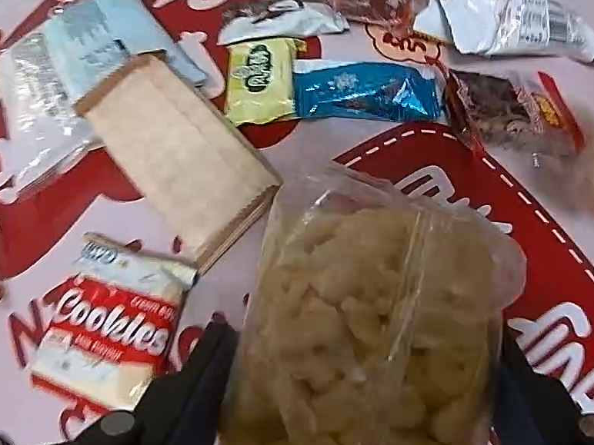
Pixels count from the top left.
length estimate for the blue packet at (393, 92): 7.9 centimeters
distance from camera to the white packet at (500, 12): 24.4 centimeters
